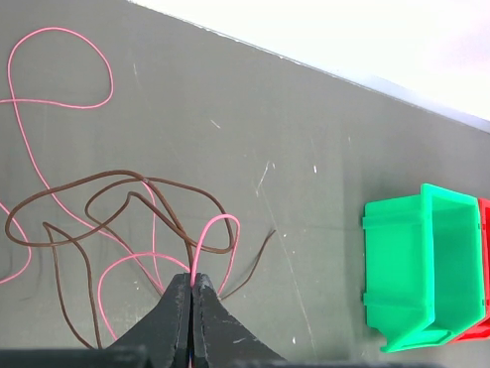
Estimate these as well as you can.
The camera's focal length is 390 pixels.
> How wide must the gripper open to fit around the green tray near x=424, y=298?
Around 133 millimetres
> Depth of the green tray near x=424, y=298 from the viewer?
Around 390 millimetres
